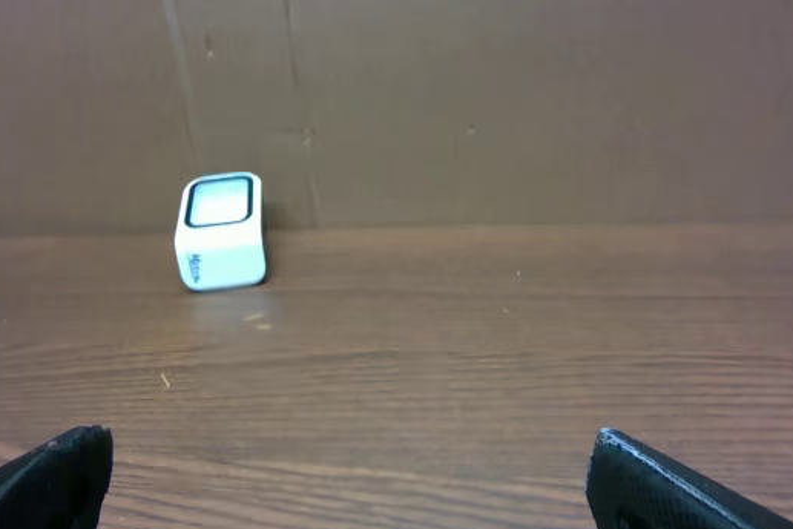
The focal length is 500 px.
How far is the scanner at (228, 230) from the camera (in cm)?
51.1
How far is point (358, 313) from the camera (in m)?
0.463
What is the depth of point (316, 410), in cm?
35.6
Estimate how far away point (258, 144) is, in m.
0.623
